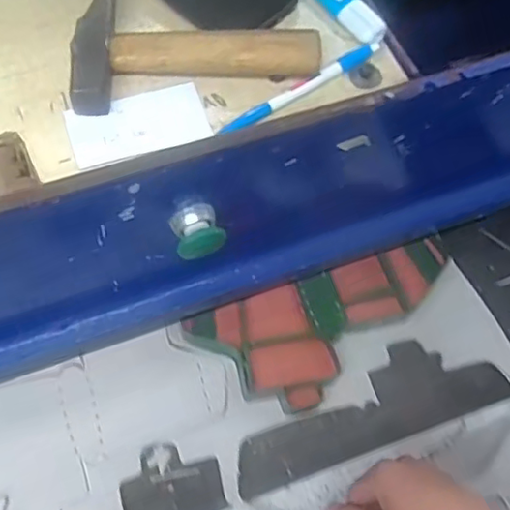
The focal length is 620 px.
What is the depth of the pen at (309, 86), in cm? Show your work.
Edges: (223, 134), (378, 43)
Physical size across the view ~ 12.6 cm
Size in the image = sqrt((378 - 223)**2 + (134 - 43)**2) = 180 px
Distance from the camera = focal length * physical size / size in the image = 620 * 12.6 / 180 = 43.4 cm
